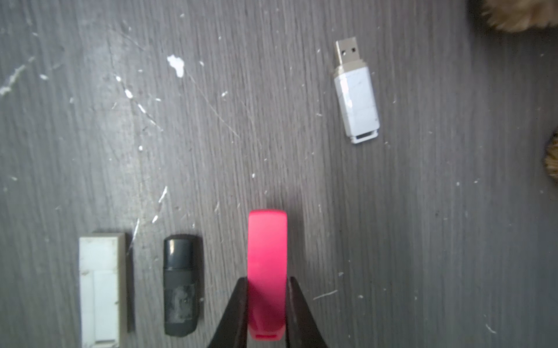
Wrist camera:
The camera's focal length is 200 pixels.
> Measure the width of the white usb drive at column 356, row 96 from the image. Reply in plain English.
Around 0.8 in across.
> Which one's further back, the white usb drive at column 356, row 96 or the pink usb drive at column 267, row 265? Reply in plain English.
I think the white usb drive.
